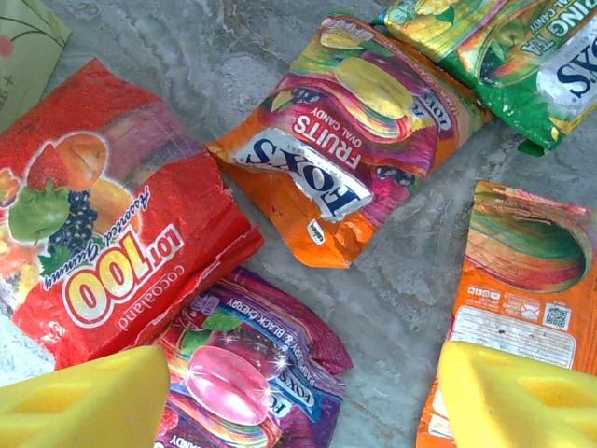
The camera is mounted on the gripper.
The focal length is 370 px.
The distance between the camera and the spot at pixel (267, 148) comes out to 21.5 cm.
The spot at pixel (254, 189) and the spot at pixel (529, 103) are 17.2 cm apart.
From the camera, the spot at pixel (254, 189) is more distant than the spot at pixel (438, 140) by 3.3 cm.
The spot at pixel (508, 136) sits 24.3 cm from the camera.
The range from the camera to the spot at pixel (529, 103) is 20.6 cm.
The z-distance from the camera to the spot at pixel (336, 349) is 21.0 cm.
